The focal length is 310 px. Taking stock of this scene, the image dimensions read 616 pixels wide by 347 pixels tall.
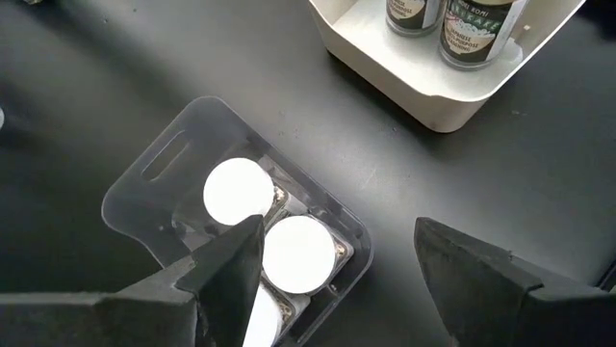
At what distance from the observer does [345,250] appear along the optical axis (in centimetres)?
22.3

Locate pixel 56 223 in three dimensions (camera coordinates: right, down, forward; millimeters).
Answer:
(-300, 58, 359)

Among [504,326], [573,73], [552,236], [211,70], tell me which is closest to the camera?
[504,326]

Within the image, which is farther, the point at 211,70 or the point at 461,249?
the point at 211,70

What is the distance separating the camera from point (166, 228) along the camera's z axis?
317 mm

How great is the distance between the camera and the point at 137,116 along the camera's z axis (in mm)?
376

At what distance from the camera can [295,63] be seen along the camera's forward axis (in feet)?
1.152

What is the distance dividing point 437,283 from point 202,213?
279 millimetres

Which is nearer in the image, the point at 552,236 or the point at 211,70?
the point at 552,236

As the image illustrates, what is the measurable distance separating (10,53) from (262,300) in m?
0.557

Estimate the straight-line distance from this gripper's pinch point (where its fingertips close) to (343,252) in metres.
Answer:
0.111

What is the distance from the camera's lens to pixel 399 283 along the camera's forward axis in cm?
27.0

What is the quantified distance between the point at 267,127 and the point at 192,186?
0.101 meters

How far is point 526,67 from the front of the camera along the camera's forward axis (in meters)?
0.297

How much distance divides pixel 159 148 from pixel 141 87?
6.60 inches

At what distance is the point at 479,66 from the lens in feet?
0.956

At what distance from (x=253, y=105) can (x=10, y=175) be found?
1.096 ft

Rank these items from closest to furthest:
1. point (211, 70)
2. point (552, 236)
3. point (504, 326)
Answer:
point (504, 326), point (552, 236), point (211, 70)

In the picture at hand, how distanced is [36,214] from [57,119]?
125 mm

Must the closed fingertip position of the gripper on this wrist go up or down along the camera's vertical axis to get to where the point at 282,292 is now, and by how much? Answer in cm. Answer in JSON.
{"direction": "down", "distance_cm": 5.7}

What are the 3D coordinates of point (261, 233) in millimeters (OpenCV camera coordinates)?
(-17, 20, 103)

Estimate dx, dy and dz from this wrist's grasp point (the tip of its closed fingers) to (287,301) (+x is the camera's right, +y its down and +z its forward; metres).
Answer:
(-0.026, 0.064, 0.091)

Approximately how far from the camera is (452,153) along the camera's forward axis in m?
0.290

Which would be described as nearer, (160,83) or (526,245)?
(526,245)

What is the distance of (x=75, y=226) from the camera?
353 millimetres

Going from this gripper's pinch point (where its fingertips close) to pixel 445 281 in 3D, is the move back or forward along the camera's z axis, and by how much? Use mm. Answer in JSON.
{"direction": "back", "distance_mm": 25}

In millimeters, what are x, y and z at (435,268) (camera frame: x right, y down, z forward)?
(36, 27, 89)
